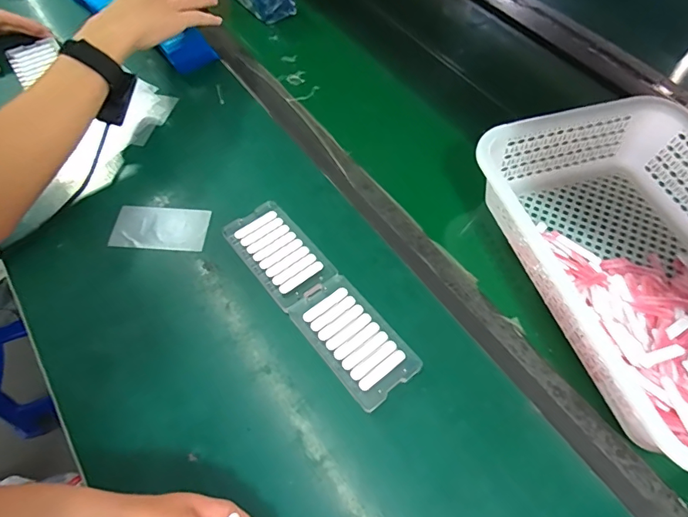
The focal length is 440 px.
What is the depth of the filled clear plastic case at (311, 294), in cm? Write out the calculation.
Endpoints: (246, 215), (396, 386)
Physical span ≈ 22.8 cm
Span in pixels = √((396 − 246)² + (386 − 215)²) = 227 px
Depth = focal length × physical span ÷ span in pixels = 440 × 22.8 ÷ 227 = 44.2 cm
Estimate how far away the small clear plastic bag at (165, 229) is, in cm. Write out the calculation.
Endpoints: (114, 225), (207, 231)
Physical span ≈ 10.3 cm
Span in pixels = √((207 − 114)² + (231 − 225)²) = 93 px
Depth = focal length × physical span ÷ span in pixels = 440 × 10.3 ÷ 93 = 48.7 cm
